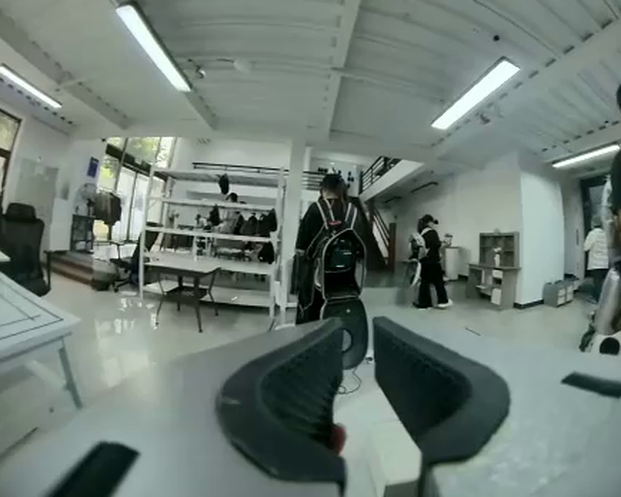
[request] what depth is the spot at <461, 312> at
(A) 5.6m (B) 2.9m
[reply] (B)
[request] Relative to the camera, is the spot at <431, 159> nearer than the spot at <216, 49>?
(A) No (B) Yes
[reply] (A)
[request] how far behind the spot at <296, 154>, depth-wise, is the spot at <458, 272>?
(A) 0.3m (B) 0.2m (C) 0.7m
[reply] (C)
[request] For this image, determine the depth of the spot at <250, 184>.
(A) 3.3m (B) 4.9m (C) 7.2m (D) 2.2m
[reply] (A)
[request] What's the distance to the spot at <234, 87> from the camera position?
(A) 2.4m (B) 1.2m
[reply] (A)
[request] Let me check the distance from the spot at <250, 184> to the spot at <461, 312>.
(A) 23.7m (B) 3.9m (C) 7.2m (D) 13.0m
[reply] (B)
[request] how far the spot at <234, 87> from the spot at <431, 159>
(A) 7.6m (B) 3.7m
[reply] (B)
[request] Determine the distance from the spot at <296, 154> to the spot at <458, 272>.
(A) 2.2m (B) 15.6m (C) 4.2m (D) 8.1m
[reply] (C)
